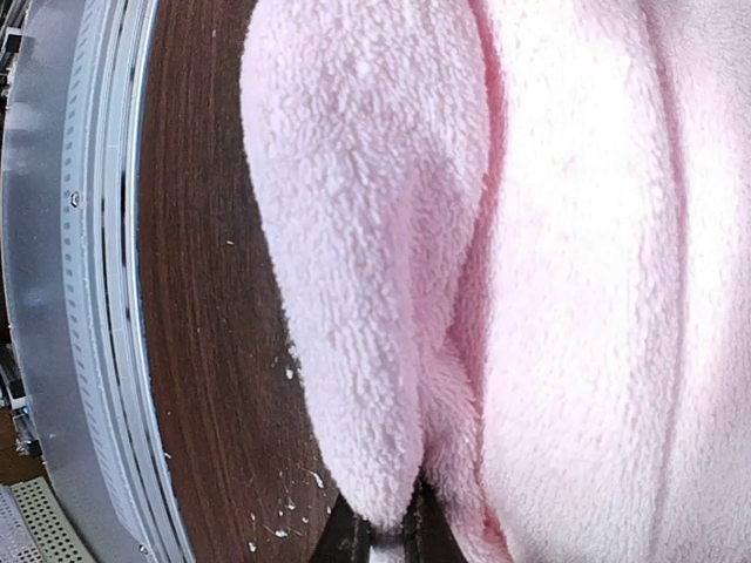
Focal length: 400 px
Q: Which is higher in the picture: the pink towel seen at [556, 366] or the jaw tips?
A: The pink towel seen at [556, 366]
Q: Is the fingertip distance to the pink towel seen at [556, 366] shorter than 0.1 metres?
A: Yes
